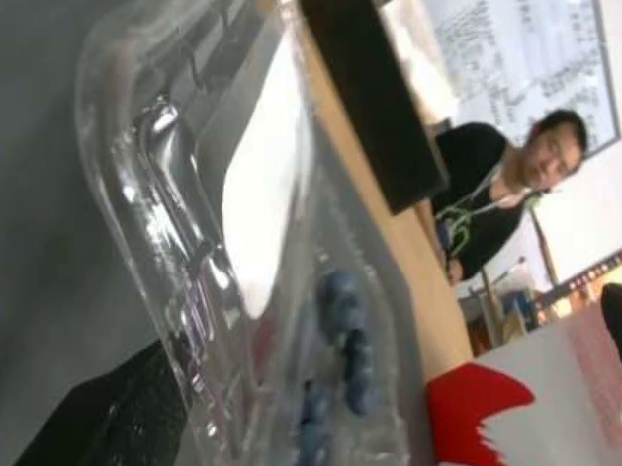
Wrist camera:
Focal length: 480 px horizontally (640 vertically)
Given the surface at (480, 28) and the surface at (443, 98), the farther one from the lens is the surface at (480, 28).
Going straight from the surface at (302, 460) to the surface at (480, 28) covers 2.48 metres.
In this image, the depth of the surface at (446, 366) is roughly 0.59 metres.
